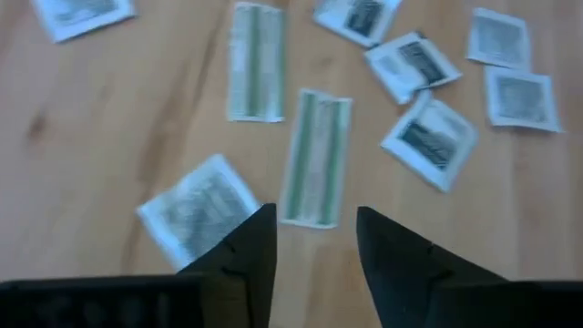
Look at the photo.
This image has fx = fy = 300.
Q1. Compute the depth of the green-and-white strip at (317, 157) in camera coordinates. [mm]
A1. 188mm

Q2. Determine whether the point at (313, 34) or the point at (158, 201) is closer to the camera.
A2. the point at (158, 201)

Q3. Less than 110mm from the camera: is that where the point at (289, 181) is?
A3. no

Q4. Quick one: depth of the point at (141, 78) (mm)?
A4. 185mm

